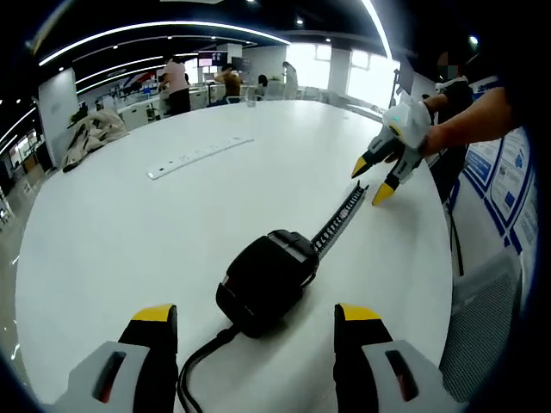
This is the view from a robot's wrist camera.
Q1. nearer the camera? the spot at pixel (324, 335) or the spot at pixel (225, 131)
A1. The spot at pixel (324, 335)

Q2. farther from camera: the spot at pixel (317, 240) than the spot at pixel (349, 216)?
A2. No

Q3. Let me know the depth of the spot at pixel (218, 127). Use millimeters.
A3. About 560 mm

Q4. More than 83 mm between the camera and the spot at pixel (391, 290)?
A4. Yes

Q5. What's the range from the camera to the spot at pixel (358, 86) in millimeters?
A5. About 3325 mm

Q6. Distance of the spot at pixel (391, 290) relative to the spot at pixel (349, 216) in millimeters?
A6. About 130 mm

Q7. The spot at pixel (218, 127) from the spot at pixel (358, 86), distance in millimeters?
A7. About 4899 mm

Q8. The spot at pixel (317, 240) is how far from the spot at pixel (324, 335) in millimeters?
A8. About 115 mm

